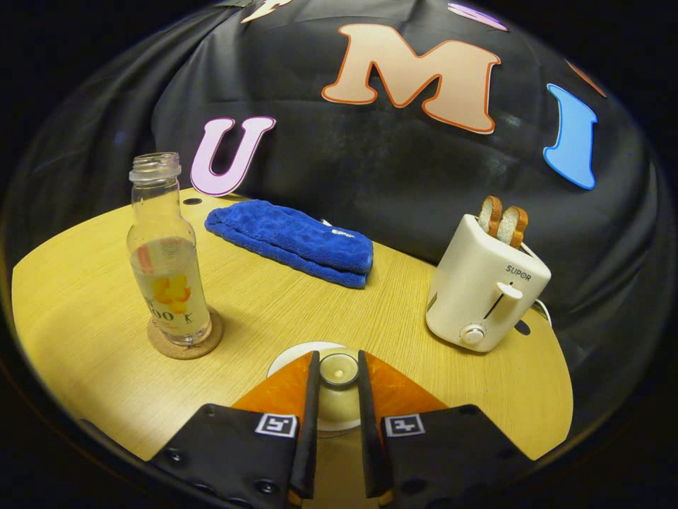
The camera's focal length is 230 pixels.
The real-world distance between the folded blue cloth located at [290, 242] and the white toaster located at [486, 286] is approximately 305 millimeters.
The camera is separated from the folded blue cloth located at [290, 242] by 378 millimeters.
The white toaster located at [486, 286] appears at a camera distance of 220 millimeters.
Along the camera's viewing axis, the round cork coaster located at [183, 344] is 171 millimeters out.
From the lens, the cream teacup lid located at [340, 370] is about 125 millimeters away.
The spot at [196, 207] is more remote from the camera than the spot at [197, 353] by 327 millimeters.
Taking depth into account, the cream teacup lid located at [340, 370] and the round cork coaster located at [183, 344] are 164 millimeters apart.
